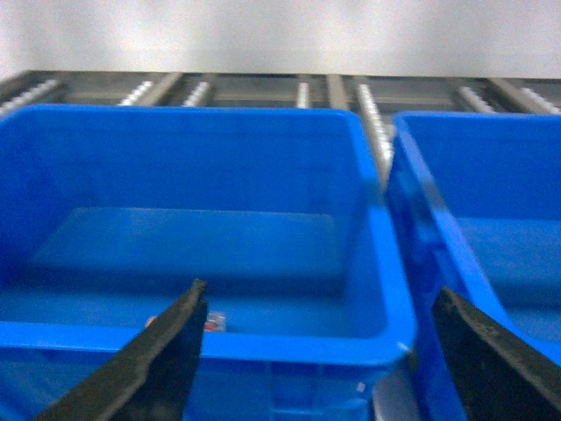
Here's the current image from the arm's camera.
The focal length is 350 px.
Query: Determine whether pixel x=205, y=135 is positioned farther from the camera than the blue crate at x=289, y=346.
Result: Yes
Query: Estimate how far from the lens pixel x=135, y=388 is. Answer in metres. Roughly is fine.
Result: 0.06 m
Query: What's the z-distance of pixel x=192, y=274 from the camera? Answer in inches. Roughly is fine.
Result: 17 in
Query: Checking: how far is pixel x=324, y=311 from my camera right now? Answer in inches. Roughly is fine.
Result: 16 in
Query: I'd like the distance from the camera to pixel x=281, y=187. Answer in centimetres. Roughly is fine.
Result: 49 cm
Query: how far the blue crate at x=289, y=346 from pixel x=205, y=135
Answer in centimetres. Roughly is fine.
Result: 33 cm
